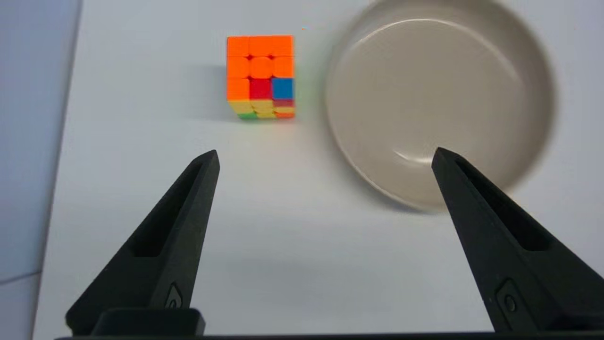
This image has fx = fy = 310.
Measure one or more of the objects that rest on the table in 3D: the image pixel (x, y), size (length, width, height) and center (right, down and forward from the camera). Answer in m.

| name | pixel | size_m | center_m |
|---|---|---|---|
| rubik's cube | [260, 69] | [0.060, 0.055, 0.057] | [-0.035, -0.079, 0.281] |

